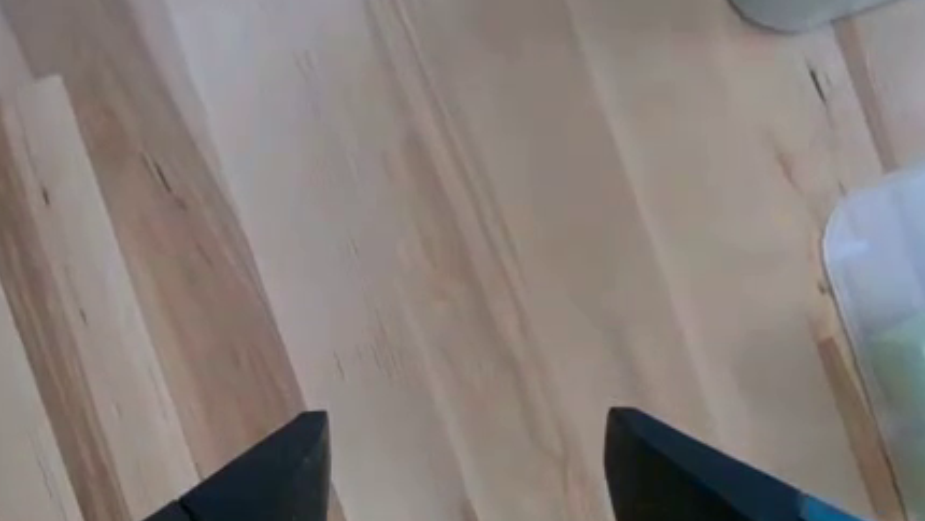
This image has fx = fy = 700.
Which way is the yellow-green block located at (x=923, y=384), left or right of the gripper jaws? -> Right
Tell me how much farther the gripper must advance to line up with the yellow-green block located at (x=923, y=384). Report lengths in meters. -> About 0.098 meters
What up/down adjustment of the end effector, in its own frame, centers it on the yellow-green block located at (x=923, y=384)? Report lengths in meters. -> 0.040 meters down
